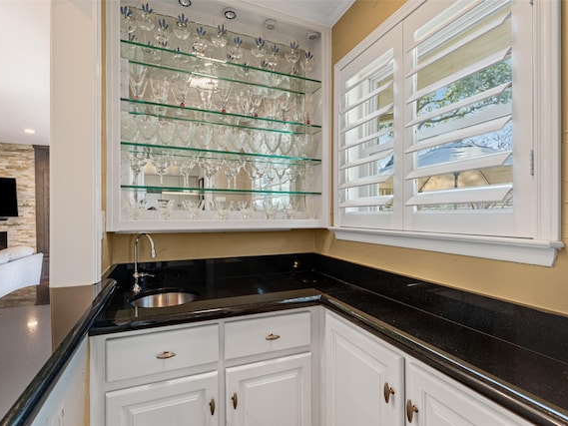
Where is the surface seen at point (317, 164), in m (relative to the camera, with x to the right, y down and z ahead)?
(0.22, -0.33, 2.06)

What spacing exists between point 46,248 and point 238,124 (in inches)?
251

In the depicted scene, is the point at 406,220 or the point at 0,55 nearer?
the point at 406,220

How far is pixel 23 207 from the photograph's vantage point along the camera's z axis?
5963 millimetres

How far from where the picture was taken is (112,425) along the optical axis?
1174 mm

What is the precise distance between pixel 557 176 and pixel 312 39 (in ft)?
5.52

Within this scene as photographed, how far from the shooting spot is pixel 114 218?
1513 millimetres

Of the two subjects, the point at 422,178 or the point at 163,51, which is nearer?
the point at 422,178

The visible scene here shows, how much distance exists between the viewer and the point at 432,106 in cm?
130

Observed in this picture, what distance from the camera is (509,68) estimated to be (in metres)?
1.03

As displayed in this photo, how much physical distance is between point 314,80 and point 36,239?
676 centimetres

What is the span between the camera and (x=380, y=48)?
156cm

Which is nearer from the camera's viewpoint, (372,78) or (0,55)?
(372,78)

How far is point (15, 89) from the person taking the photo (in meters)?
3.32

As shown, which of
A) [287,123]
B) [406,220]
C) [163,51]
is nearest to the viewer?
[406,220]

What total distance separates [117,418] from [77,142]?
1.12m

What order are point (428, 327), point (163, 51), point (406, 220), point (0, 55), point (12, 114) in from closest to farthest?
point (428, 327) < point (406, 220) < point (163, 51) < point (0, 55) < point (12, 114)

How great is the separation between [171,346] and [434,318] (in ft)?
3.54

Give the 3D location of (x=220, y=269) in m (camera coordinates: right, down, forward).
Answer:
(-0.41, 0.36, 1.93)

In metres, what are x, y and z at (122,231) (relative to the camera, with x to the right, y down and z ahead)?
(-0.85, 0.10, 1.58)

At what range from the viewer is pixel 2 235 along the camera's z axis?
581 cm

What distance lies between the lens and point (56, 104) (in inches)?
47.3

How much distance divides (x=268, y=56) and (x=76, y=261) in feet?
5.31
